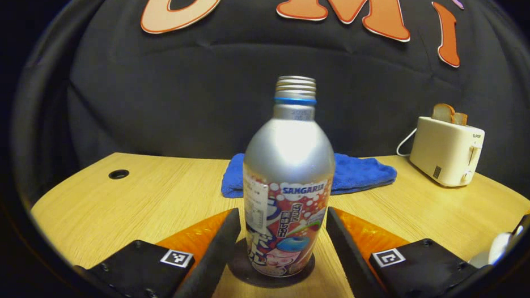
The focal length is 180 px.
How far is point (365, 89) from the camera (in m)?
0.38
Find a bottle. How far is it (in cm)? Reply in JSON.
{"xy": [291, 154], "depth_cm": 9.2}
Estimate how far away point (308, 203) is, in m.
0.09
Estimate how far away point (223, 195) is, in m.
0.27
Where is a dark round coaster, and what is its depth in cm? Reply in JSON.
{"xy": [242, 269], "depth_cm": 11.7}
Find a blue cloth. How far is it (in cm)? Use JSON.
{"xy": [361, 173], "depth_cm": 29.5}
